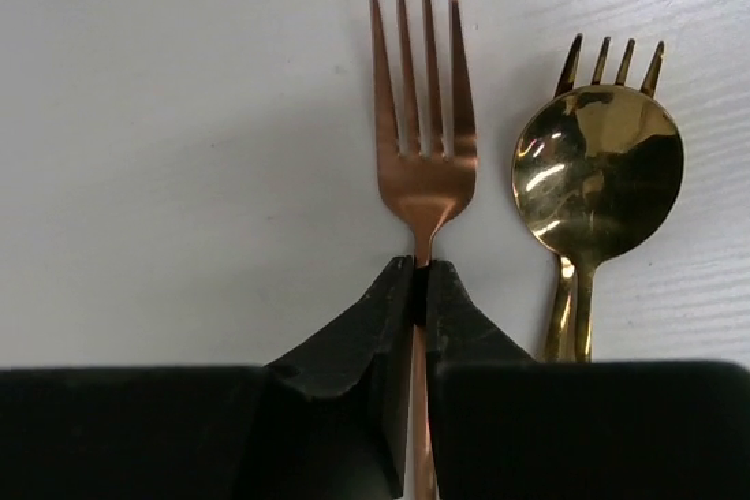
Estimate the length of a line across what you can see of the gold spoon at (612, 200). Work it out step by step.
Physical size: about 3.8 cm
Edge pixels: (514, 192), (670, 206)
Apparent size = sqrt((670 - 514)^2 + (206 - 192)^2) = 157 px
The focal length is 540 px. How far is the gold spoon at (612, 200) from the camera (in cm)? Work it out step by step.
Distance = focal length * physical size / apparent size = 540 * 3.8 / 157 = 13.1 cm
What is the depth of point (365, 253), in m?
0.152
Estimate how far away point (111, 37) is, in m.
0.144
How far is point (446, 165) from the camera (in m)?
0.138
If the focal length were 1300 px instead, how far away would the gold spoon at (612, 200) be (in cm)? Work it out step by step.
Distance = focal length * physical size / apparent size = 1300 * 3.8 / 157 = 31.5 cm
